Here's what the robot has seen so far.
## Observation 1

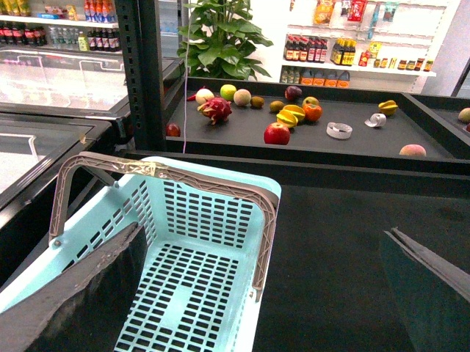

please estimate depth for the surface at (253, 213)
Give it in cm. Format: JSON {"value_cm": 60.3}
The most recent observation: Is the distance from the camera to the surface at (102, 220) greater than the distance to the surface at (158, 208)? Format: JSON {"value": false}
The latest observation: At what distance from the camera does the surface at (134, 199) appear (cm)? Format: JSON {"value_cm": 54.0}
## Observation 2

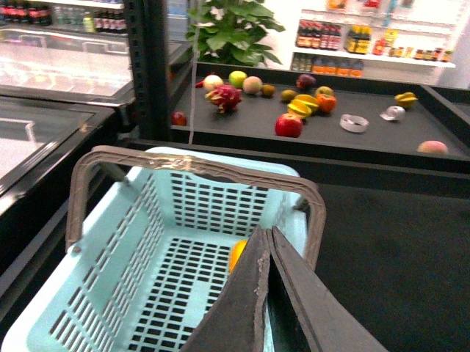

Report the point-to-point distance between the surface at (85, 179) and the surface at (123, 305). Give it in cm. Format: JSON {"value_cm": 23.4}
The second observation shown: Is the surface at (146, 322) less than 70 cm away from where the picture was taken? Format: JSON {"value": true}
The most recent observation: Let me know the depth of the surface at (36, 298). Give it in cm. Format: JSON {"value_cm": 30.5}
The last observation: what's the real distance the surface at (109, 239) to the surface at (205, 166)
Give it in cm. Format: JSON {"value_cm": 20.3}
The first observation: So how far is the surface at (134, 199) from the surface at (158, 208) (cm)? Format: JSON {"value_cm": 9.2}
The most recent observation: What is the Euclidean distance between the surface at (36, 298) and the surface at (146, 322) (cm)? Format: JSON {"value_cm": 21.3}
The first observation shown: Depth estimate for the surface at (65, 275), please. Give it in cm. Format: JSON {"value_cm": 6.9}
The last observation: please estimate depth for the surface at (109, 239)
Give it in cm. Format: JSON {"value_cm": 41.4}
